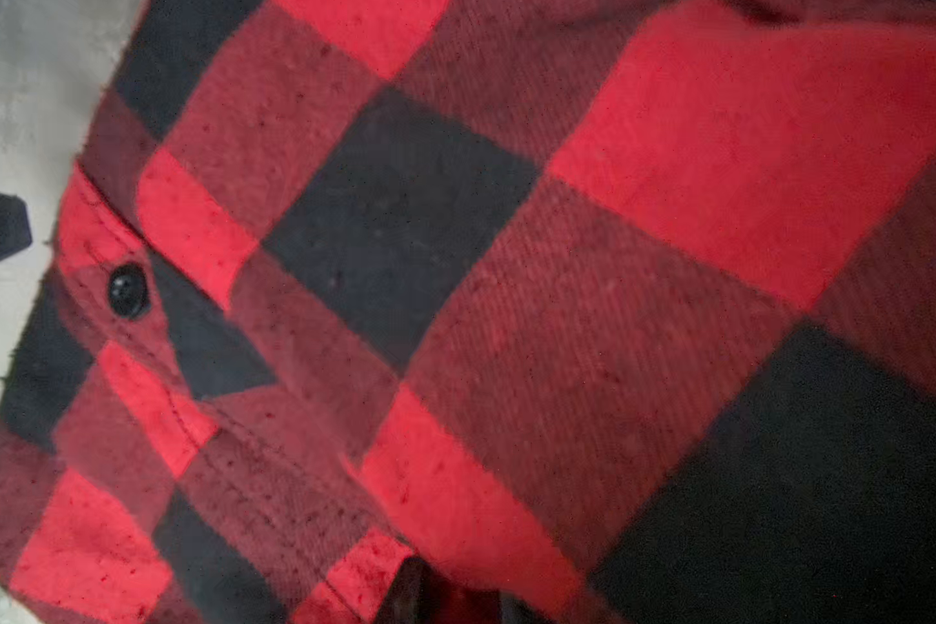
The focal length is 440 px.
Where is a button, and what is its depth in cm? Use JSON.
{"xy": [127, 288], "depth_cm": 11.1}
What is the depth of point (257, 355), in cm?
10.1
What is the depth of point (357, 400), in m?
0.09
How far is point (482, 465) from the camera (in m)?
0.08
